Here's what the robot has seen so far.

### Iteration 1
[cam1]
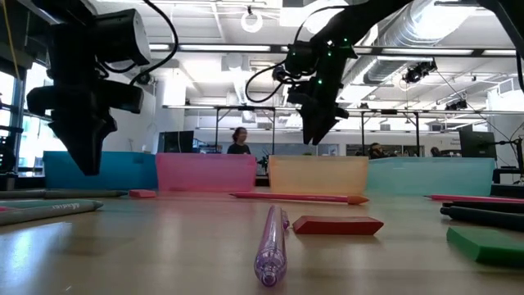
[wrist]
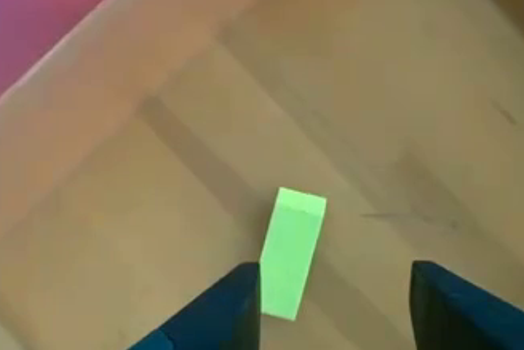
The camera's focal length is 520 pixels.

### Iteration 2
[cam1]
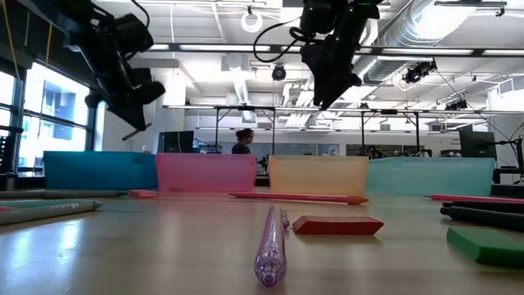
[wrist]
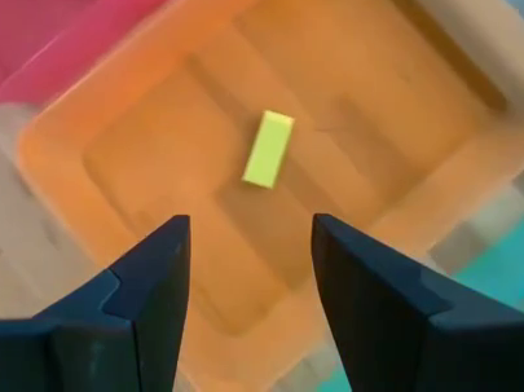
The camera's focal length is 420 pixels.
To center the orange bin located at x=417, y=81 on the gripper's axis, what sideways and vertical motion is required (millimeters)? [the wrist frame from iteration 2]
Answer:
Right by 124 mm; up by 7 mm.
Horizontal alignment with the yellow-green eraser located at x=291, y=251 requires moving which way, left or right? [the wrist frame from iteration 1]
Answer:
Left.
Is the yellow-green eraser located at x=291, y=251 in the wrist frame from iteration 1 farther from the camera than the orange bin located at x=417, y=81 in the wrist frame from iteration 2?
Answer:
No.
